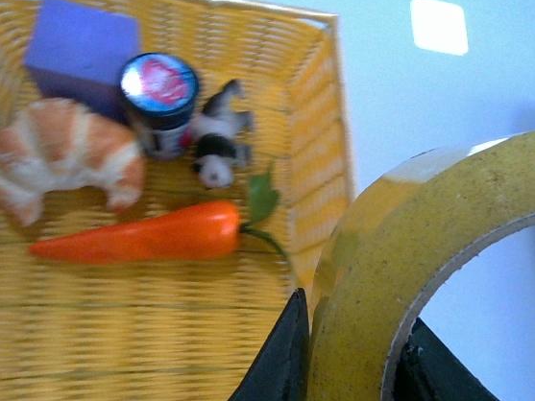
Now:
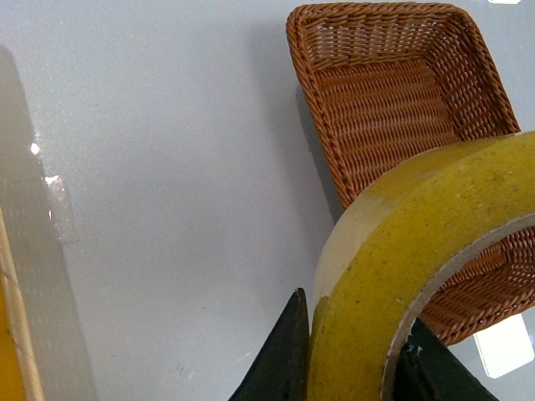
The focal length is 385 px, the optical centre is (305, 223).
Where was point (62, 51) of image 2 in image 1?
[376, 107]
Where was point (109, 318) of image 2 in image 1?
hidden
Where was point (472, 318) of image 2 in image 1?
out of view
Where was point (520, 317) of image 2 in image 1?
out of view
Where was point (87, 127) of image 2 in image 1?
hidden
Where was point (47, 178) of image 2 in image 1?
hidden
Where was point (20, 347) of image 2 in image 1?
hidden
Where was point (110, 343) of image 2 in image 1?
hidden
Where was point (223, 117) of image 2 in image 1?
hidden
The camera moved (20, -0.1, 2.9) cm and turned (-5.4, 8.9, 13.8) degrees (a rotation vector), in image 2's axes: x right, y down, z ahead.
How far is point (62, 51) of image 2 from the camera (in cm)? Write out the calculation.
Same point in image 1: (376, 107)
Lens distortion: small
Corrected for the turn = (376, 107) rotated by (5.4, -8.9, -13.8) degrees = (283, 61)
Shift in x = 283 - 62 = 221 px
Pixels from centre = 283 - 305 = -22 px
Depth = (focal length * move right - pixels from centre * move ahead) / shift = (385 * 20 - (-22) * 2.9) / 221 = (7700 - (-63.8)) / 221 = 7763.8 / 221 = 35.1 cm
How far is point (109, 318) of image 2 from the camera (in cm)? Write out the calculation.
Same point in image 1: hidden, so can't triangulate
Depth by eye: about 30.3 cm
